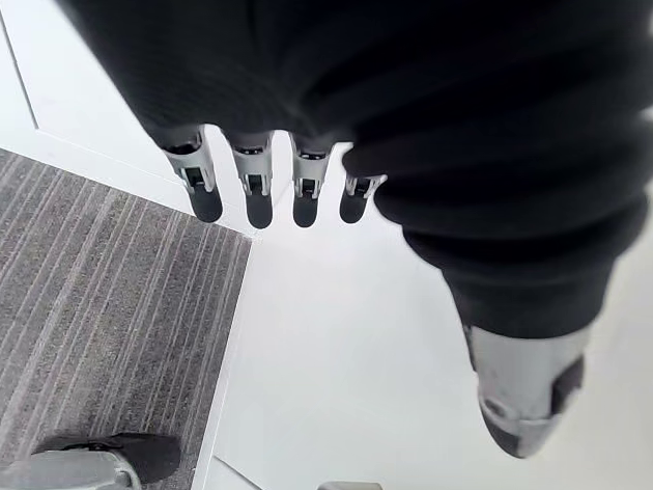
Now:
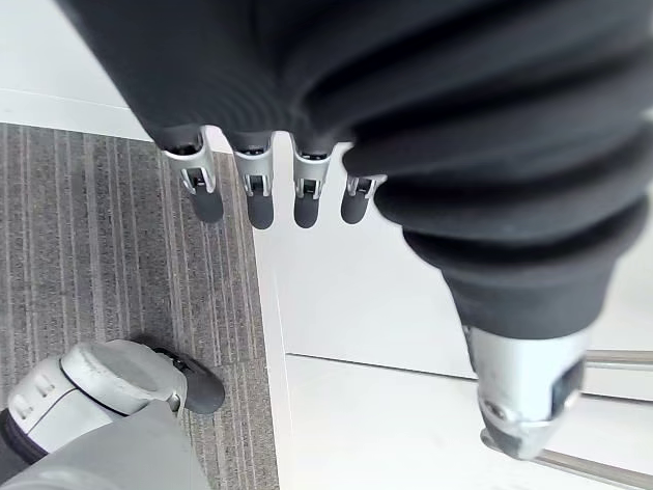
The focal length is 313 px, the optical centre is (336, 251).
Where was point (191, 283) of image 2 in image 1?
[148, 343]
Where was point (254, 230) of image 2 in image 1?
[235, 305]
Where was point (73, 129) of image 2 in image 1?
[103, 182]
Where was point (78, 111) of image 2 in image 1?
[108, 165]
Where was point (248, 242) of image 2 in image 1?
[227, 315]
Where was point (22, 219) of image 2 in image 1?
[18, 241]
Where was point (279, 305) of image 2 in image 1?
[227, 392]
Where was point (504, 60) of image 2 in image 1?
on the gripper
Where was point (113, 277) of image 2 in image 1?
[72, 316]
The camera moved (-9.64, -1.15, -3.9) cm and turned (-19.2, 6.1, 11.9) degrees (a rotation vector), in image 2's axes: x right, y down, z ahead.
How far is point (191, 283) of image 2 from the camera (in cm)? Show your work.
Same point in image 1: (148, 343)
Lens distortion: small
Without the rotation = (148, 343) rotated by (19.2, -6.1, -11.9) degrees = (126, 279)
Shift in x = 126 - 191 = -65 px
Pixels from centre = 126 - 336 = -210 px
Depth = (focal length * move right - pixels from centre * move ahead) / shift = (313 * (-9.64) - (-210) * (-3.9)) / (-65) = (-3017.32 - 819) / (-65) = -3836.32 / (-65) = 59.0 cm
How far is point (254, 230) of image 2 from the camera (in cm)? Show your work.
Same point in image 1: (235, 305)
Lens distortion: small
Without the rotation = (235, 305) rotated by (19.2, -6.1, -11.9) degrees = (201, 224)
Shift in x = 201 - 254 = -53 px
Pixels from centre = 201 - 336 = -135 px
Depth = (focal length * move right - pixels from centre * move ahead) / shift = (313 * (-9.64) - (-135) * (-3.9)) / (-53) = (-3017.32 - 526.5) / (-53) = -3543.82 / (-53) = 66.9 cm
